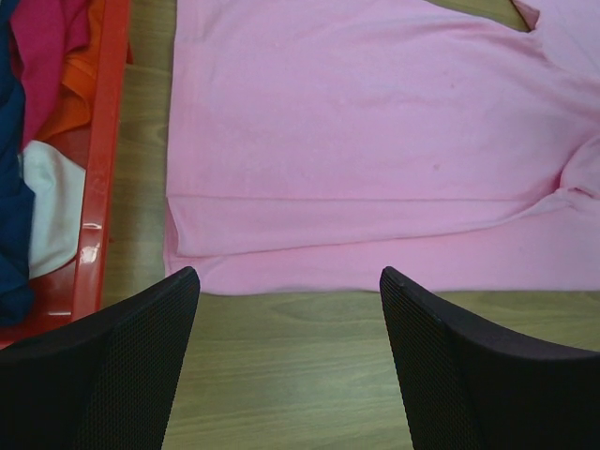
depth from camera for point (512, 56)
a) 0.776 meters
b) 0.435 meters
b
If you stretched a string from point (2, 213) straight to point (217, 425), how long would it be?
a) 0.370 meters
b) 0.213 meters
b
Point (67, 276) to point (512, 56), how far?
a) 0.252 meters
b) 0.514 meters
b
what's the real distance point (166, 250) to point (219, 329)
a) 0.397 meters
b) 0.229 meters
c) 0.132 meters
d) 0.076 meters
d
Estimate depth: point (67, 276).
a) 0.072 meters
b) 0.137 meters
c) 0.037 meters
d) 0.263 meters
d
